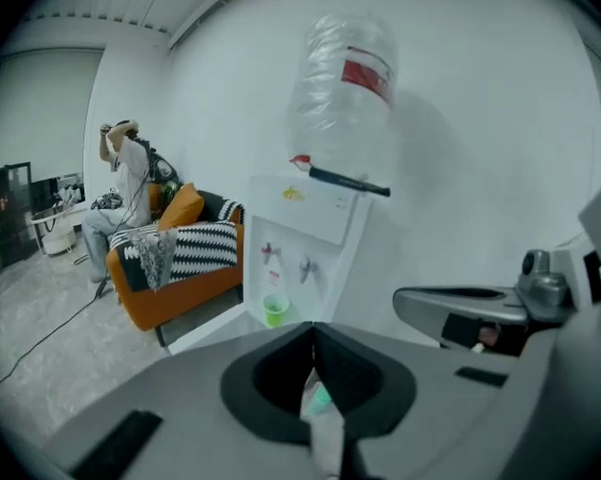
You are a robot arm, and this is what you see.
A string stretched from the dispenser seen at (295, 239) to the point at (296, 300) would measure 179 millimetres.
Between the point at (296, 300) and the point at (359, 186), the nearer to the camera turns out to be the point at (359, 186).
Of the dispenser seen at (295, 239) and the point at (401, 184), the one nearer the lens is the dispenser seen at (295, 239).
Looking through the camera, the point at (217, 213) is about 897 millimetres away.
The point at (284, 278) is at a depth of 445 millimetres.
